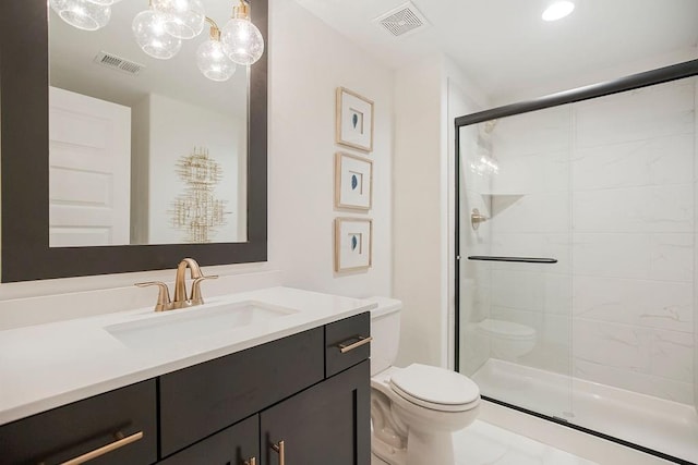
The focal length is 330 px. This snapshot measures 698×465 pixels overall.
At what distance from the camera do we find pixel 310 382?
3.01 ft

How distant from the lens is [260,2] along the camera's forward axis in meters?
1.43

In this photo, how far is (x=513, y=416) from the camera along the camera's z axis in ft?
6.53

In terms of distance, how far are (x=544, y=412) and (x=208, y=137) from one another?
7.67 ft

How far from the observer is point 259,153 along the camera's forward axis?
1440 mm

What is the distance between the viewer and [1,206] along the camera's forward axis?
86 cm

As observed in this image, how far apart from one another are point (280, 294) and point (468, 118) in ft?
5.54

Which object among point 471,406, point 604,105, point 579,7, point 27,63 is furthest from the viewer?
point 604,105

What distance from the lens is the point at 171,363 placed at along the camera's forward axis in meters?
0.63

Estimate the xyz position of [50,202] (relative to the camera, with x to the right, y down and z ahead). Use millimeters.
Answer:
(-839, -86, 932)

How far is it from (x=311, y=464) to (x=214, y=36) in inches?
59.4

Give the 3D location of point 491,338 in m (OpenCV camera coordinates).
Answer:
(1.01, 0.75, 2.34)

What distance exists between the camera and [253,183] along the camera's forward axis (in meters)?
1.42

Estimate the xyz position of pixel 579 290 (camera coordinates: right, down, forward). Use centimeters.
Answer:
(165, 41, 237)

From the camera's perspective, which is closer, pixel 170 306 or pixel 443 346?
pixel 170 306

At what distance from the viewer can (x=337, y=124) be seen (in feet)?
5.97

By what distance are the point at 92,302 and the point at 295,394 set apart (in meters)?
0.67

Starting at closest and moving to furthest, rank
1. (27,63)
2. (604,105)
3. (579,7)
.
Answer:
(27,63) < (579,7) < (604,105)

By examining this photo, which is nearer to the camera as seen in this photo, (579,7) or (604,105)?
(579,7)

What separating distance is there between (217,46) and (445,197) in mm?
1509

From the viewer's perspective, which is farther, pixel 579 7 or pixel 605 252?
pixel 605 252

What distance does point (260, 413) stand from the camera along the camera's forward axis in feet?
2.60

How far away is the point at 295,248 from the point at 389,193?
3.04ft
